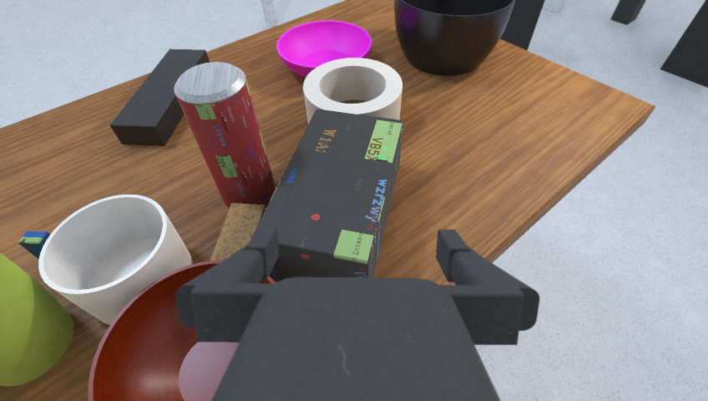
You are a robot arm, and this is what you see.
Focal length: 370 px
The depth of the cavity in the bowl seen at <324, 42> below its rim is 3.3 centimetres.
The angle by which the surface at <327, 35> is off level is 54°.
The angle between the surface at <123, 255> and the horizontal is 0°.
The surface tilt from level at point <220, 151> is 90°.
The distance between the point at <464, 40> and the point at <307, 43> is 23.0 centimetres.
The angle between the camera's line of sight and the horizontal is 50°.
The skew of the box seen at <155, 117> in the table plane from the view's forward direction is 6°.
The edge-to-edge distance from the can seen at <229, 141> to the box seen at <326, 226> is 2.7 centimetres.
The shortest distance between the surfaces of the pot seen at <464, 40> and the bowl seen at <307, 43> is 3.6 centimetres.
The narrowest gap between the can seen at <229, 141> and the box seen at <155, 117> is 10.9 centimetres.
